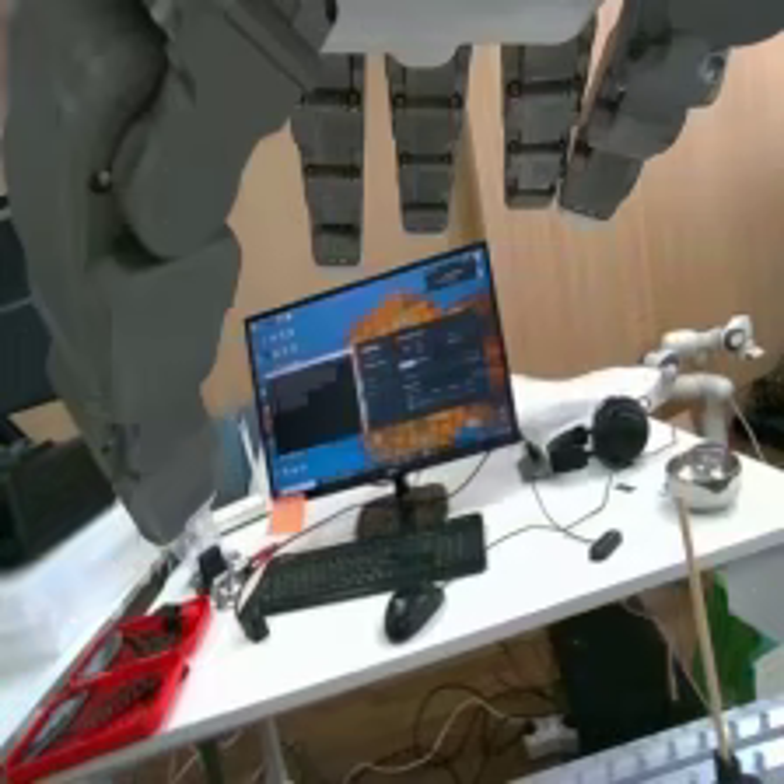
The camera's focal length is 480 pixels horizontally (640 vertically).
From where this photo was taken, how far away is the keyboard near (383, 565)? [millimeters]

857 millimeters

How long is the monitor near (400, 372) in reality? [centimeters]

53.9 centimeters

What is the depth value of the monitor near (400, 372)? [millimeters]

1016 millimeters

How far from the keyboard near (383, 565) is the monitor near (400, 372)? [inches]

12.2 inches

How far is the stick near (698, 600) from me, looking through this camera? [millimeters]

287 millimeters

